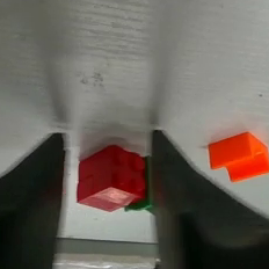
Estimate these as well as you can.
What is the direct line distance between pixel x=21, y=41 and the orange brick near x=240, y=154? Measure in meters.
0.085 m.
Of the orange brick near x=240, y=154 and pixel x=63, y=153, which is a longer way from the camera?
The orange brick near x=240, y=154.
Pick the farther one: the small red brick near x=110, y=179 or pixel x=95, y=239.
Pixel x=95, y=239.
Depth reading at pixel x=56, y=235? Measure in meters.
0.117 m.
